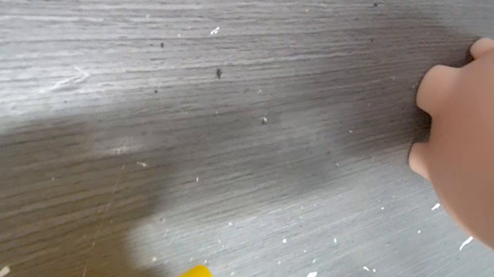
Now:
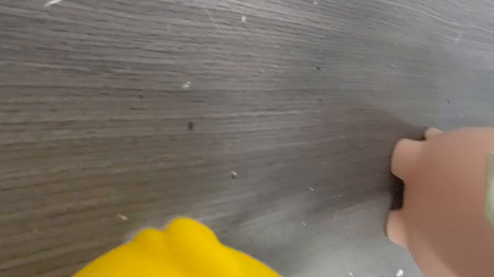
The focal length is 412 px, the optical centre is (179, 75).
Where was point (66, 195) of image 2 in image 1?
[81, 146]
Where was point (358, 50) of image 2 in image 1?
out of view
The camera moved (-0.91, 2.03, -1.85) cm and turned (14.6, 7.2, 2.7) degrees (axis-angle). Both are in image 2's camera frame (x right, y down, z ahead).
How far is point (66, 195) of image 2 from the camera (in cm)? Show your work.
Match in image 1: (81, 146)
Lens distortion: small, but non-square pixels can throw off triangulation
Estimated depth ~ 14.8 cm
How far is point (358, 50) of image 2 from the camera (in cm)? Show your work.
Match in image 1: out of view, so can't triangulate
Estimated depth ~ 25.5 cm
